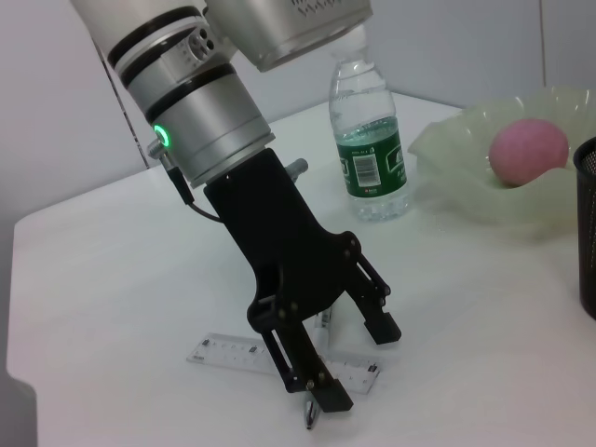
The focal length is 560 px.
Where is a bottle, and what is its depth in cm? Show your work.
Pixel: (360, 100)
Endpoints: (334, 130), (396, 118)
Size in the image = √((396 − 334)² + (130 − 118)²) = 63 px
Physical size ≈ 5.7 cm
Depth = focal length × physical size / size in the image = 560 × 5.7 / 63 = 50.7 cm
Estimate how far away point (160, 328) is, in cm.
47.7
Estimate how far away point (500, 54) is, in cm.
66.3
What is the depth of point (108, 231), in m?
0.689
